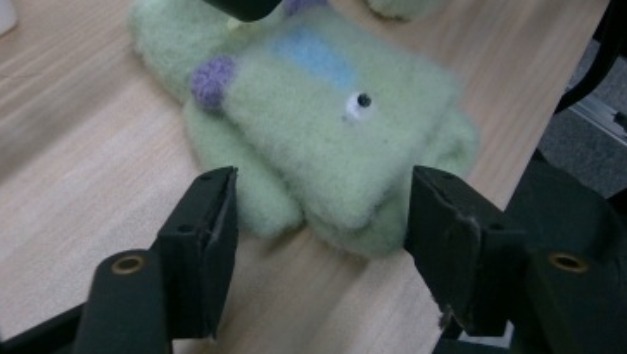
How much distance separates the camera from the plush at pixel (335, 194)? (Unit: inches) Around 3.8 inches
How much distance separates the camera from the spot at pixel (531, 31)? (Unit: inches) Around 7.1 inches
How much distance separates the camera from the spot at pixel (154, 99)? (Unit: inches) Around 4.8 inches
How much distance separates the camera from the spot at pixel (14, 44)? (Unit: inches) Around 4.7 inches
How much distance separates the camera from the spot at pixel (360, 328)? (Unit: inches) Around 4.4 inches
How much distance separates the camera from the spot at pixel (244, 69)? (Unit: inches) Around 4.2 inches
